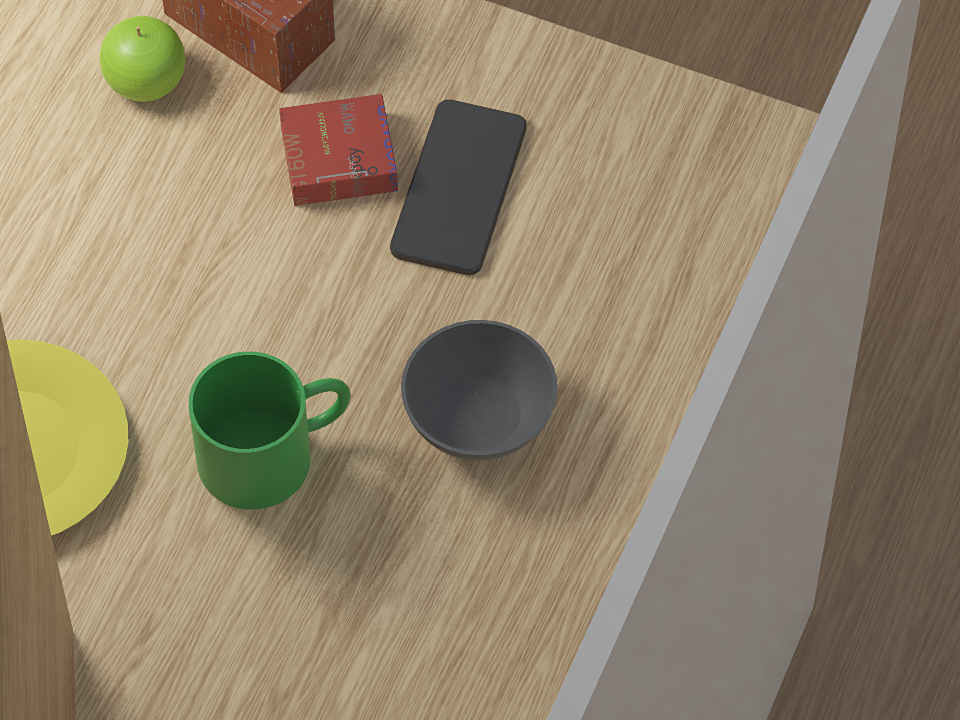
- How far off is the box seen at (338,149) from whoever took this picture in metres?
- approx. 2.74 meters
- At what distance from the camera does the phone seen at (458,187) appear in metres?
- approx. 2.74 meters
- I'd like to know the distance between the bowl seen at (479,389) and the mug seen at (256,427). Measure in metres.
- approx. 0.17 meters
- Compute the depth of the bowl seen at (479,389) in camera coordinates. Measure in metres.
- approx. 2.66 meters
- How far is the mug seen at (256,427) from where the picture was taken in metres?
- approx. 2.64 meters
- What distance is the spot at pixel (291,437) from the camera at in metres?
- approx. 2.55 meters
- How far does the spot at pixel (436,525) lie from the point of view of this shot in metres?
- approx. 2.60 meters
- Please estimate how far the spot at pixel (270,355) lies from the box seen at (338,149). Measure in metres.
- approx. 0.23 meters
